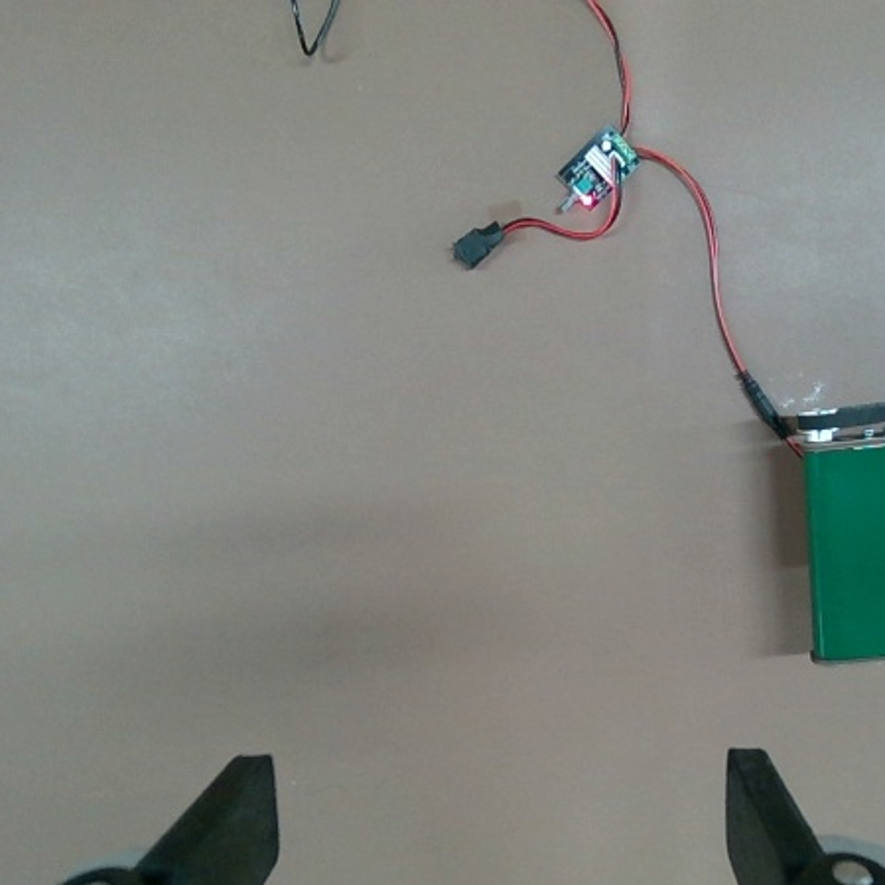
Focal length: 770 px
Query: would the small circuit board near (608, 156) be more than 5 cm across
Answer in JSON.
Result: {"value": false}
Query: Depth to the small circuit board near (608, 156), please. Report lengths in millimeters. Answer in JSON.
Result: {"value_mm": 538}
